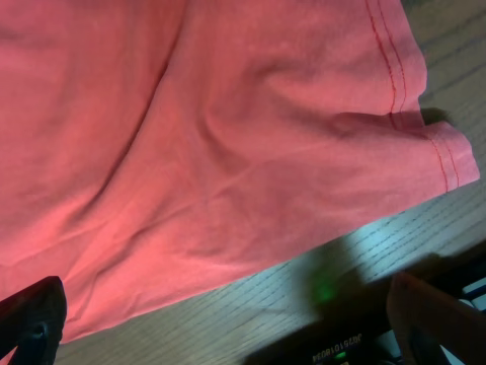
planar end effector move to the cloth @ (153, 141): left by 5.1 cm and up by 0.0 cm
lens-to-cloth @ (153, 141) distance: 23.2 cm
